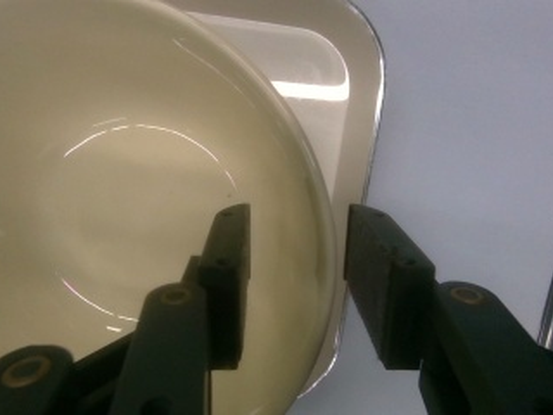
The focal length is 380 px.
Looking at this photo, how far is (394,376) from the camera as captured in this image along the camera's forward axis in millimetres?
164

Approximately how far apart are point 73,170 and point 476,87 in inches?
6.43

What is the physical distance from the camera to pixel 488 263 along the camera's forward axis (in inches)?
6.15

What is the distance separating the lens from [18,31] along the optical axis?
98mm

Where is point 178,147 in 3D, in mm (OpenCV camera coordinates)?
(-38, -23, 146)

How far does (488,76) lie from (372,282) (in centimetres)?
10.8

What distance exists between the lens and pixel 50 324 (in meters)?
0.155

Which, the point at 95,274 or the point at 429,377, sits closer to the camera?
the point at 429,377

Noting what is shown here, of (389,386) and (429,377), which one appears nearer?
(429,377)

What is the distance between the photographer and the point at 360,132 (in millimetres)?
142

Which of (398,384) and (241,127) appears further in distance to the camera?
(398,384)

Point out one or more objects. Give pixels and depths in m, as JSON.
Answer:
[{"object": "bowl", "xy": [95, 197], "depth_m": 0.157}]

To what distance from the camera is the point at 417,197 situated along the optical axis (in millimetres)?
150

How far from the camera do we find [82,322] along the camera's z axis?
16.0 centimetres

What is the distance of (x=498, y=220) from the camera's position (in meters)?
0.153

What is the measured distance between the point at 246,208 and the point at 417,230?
0.083m

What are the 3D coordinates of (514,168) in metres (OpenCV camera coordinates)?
(0.094, -0.015, 0.150)

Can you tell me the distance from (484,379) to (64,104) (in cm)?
14.3
